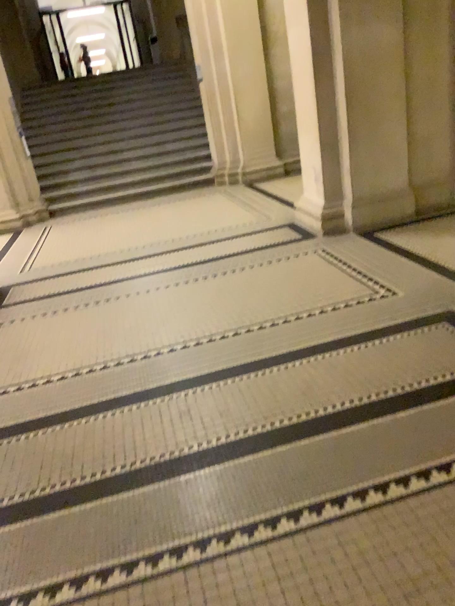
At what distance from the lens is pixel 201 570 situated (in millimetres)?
1561

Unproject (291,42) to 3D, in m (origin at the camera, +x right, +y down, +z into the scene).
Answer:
(0.55, -2.15, 4.26)

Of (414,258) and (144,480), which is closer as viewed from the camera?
(144,480)

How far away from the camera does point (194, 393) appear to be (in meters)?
2.54

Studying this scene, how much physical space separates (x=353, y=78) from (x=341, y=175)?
0.78 metres

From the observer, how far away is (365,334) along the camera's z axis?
112 inches

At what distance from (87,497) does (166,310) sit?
1.84 metres

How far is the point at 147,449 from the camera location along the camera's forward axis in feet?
7.12

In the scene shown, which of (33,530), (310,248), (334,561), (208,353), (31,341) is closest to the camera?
(334,561)

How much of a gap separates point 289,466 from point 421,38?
12.8 feet

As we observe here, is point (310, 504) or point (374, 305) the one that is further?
point (374, 305)

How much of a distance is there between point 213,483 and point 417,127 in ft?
12.4

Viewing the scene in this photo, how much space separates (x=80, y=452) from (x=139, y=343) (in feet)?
3.47

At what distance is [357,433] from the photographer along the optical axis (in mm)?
2051

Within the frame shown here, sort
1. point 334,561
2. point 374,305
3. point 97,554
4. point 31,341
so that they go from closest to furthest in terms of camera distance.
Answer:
point 334,561
point 97,554
point 374,305
point 31,341

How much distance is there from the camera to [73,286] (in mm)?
4559

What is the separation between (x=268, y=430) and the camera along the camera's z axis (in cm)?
216

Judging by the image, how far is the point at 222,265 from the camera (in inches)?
175

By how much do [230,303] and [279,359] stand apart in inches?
37.4

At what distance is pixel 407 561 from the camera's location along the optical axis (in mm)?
1479

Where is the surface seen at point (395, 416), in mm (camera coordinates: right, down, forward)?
(710, 505, 2113)

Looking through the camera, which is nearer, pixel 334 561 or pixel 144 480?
pixel 334 561

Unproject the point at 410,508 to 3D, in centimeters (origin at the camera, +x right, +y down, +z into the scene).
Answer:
(60, 70, 165)
